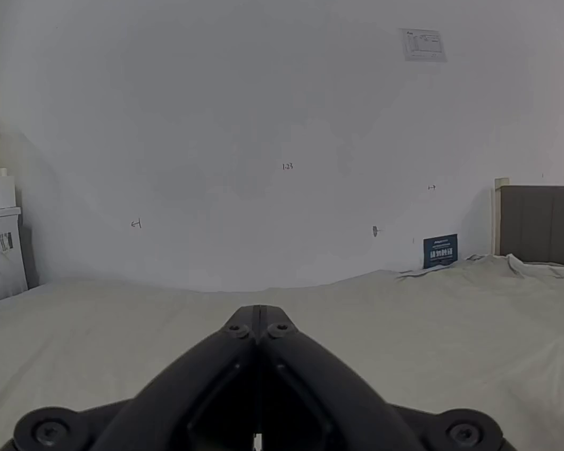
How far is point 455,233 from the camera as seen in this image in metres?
1.204

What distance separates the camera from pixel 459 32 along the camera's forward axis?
107.6 cm

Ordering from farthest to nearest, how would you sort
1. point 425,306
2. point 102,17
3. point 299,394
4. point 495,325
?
1. point 102,17
2. point 425,306
3. point 495,325
4. point 299,394

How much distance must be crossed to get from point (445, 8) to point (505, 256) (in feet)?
3.847

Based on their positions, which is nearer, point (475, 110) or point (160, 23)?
point (160, 23)

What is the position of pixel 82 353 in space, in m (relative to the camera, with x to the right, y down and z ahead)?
(-0.466, 0.331, 0.588)

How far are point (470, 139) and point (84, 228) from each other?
1.772 meters

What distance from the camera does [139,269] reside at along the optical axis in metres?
1.186

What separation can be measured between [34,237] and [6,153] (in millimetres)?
484

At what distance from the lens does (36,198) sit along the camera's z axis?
1.135m

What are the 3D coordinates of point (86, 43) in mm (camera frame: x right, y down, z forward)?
(-921, -830, 1035)

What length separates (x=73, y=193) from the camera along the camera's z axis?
1137 mm

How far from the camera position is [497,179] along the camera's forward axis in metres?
1.116

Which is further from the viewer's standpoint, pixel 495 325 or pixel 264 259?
pixel 264 259

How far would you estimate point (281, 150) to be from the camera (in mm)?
1136

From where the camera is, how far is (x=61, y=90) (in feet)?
3.495

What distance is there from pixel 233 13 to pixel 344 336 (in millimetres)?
1263

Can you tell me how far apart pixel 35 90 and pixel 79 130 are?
0.403m

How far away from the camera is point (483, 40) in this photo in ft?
3.551

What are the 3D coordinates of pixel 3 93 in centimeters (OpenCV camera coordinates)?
(-152.0, -65.3, 104.7)

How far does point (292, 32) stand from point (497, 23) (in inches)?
44.53

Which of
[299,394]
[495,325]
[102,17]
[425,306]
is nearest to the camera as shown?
[299,394]

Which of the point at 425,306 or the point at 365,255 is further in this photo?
the point at 365,255
